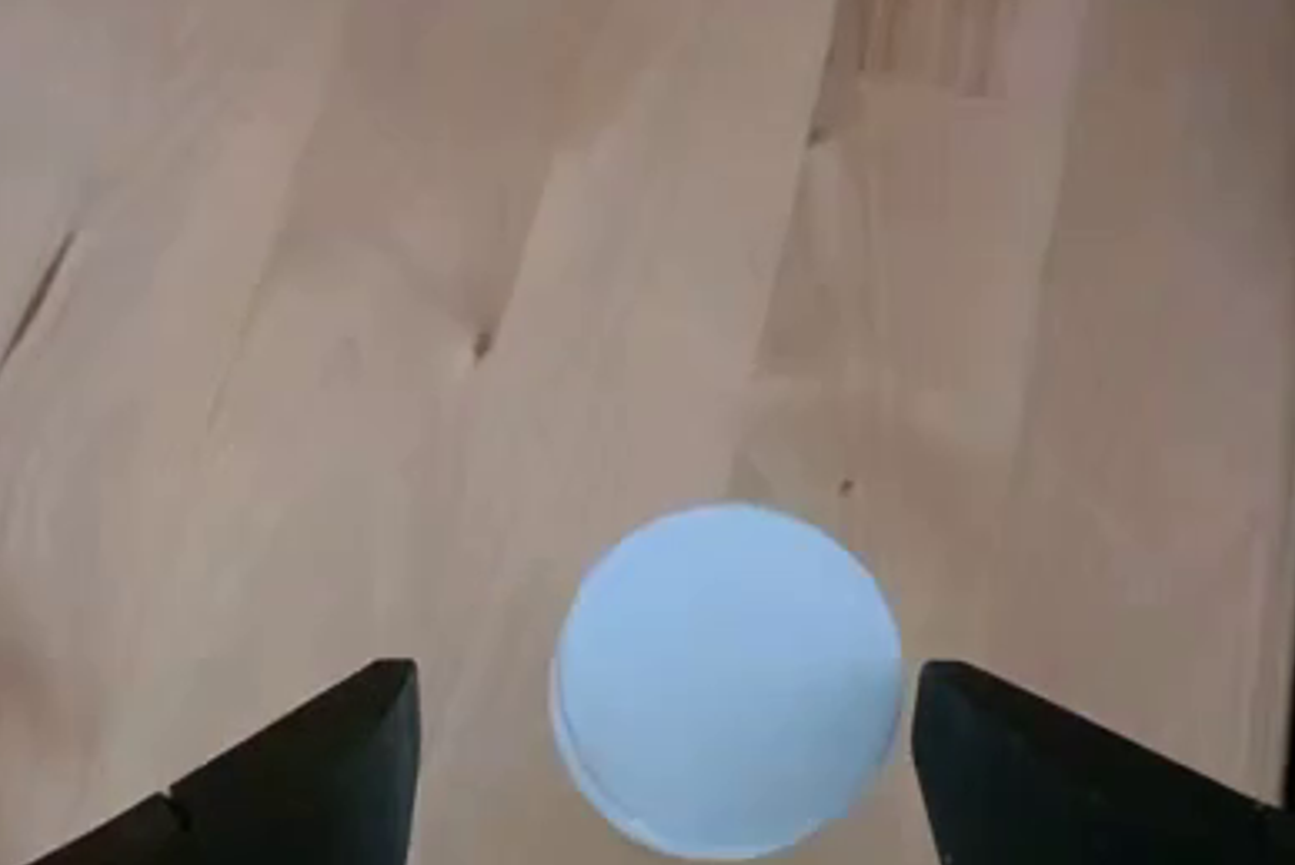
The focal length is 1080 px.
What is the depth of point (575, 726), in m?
0.119
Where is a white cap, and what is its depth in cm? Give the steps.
Pixel: (722, 672)
Opposite edges: (725, 505), (725, 856)
Apparent span = 856 − 505 = 351 px
Physical span ≈ 3.8 cm
Depth = focal length × physical span / apparent span = 1080 × 3.8 / 351 = 11.7 cm
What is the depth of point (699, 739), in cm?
11.7
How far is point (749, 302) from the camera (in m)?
0.209
